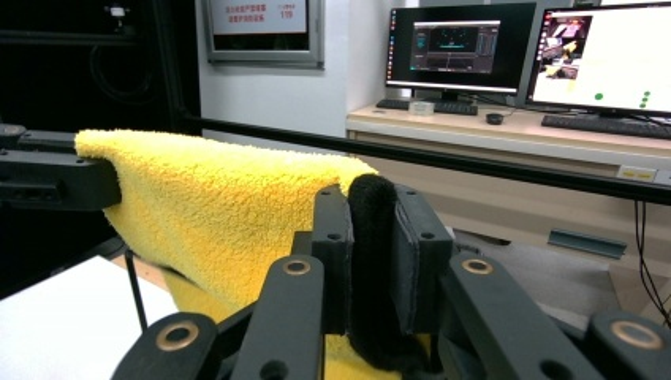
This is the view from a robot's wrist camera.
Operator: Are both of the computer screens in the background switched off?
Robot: No, both screens are on.
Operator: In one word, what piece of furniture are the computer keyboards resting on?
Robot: Desk
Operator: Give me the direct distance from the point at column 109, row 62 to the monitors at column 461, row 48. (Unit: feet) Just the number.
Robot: 4.8
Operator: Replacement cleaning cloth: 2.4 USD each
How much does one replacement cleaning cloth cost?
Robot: 2.4 USD
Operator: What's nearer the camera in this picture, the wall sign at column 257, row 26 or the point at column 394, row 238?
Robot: point at column 394, row 238
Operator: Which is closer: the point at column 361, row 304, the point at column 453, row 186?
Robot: point at column 361, row 304
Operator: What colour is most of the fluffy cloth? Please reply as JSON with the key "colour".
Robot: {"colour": "yellow"}
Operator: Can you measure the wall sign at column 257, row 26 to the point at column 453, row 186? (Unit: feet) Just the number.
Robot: 3.4
